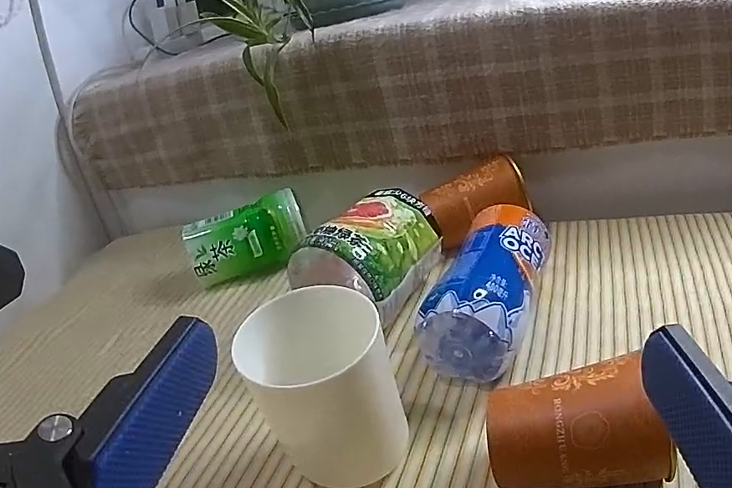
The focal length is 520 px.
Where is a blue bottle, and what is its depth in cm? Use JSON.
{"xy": [484, 301], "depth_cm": 29.3}
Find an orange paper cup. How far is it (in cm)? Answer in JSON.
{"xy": [576, 435], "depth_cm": 20.2}
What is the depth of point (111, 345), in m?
0.390
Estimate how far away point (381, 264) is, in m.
0.342
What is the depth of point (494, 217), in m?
0.375
